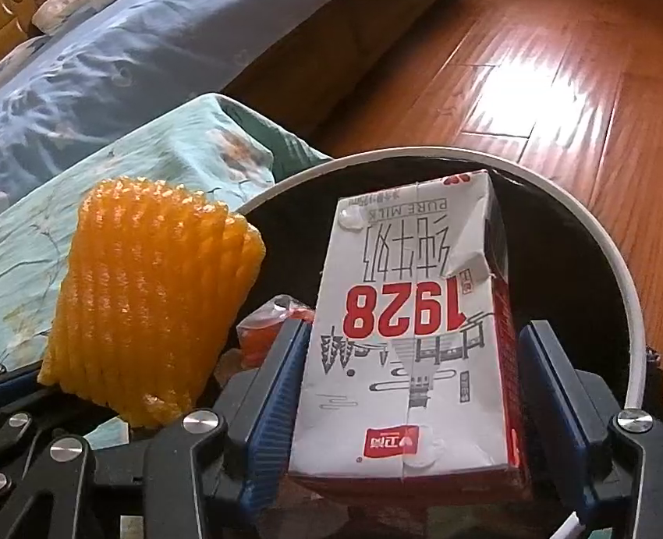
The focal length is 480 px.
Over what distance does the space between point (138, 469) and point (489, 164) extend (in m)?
0.170

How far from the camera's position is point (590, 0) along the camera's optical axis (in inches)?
46.99

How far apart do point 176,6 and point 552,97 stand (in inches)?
33.35

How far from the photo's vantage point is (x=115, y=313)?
0.425 ft

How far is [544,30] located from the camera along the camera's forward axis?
1.171 m

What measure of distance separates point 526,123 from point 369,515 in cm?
97.4

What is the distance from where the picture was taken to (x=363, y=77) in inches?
52.40

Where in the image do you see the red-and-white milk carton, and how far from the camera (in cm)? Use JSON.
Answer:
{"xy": [415, 334], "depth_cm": 10.6}

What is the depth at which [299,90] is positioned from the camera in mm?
1060

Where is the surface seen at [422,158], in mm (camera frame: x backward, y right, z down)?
(-209, 41, -50)

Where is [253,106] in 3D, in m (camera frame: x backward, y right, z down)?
(-0.959, -0.170, -0.334)

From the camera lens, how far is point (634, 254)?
26.02 inches

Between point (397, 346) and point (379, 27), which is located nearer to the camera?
point (397, 346)

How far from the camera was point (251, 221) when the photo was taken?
0.774 feet

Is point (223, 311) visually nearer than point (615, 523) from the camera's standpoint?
No

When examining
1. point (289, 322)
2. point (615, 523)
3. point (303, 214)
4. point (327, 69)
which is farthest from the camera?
point (327, 69)

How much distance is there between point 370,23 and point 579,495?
131.6 centimetres

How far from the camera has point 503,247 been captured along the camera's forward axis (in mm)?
124
